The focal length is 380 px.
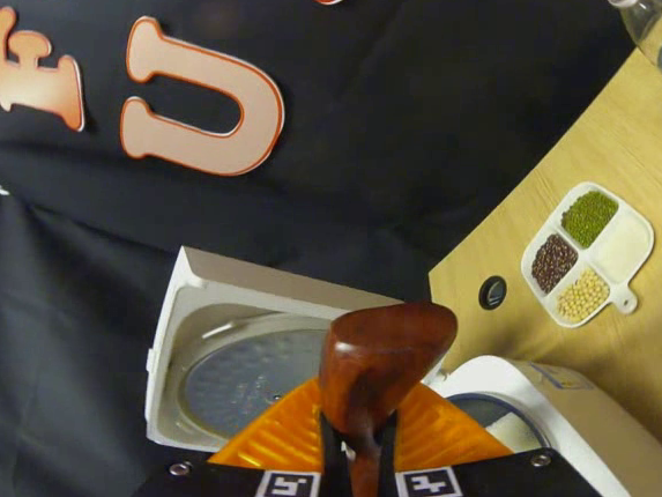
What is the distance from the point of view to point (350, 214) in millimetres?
687

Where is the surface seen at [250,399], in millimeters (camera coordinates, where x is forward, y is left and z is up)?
(261, 63, -134)

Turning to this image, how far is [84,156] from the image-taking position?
0.56 meters

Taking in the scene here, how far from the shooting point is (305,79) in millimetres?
481

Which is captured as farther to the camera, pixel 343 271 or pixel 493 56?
pixel 343 271

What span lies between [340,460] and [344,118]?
52.9cm

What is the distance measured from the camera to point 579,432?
0.16 metres

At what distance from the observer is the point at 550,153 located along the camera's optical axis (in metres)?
0.48

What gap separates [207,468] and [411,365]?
58 mm

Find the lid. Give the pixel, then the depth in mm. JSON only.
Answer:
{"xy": [239, 369], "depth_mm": 239}

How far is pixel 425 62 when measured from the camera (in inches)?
17.21

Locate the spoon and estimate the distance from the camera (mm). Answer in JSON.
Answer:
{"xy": [378, 358], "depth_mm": 79}

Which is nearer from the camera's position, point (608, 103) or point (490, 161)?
point (608, 103)

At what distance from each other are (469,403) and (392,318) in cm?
20.5

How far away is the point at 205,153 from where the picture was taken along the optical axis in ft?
1.88

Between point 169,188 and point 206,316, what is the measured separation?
499 millimetres

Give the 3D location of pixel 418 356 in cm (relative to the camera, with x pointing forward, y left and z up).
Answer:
(8.0, -1.9, -2.8)

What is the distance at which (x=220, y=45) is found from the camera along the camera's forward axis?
434mm

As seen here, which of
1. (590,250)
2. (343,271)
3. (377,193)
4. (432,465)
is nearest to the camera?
(432,465)
